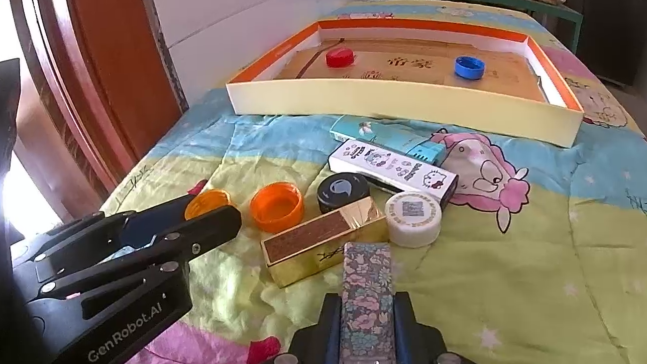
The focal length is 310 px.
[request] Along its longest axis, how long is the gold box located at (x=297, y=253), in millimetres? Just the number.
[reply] 59
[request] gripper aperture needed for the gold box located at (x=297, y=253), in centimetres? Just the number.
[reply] 2.4
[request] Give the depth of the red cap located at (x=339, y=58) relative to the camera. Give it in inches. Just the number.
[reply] 11.5
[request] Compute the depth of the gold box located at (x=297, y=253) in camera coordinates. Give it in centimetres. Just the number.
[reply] 13.5
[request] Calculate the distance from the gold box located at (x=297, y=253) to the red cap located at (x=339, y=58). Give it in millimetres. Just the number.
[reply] 244
